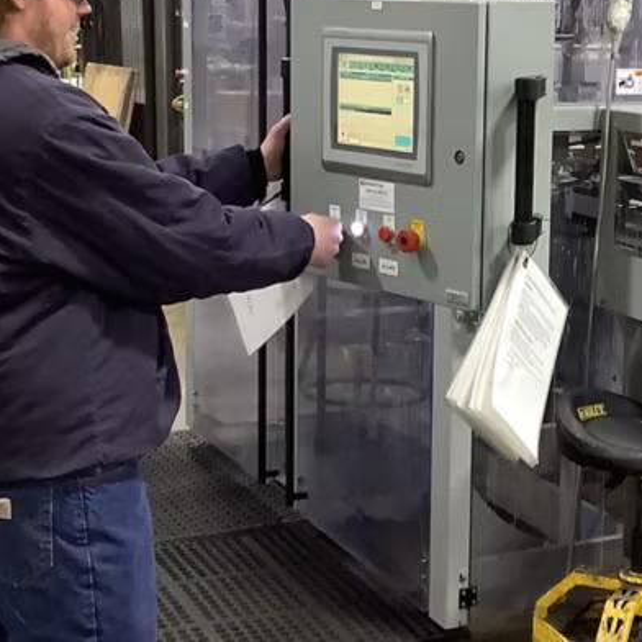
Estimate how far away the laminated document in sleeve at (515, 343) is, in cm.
216.0
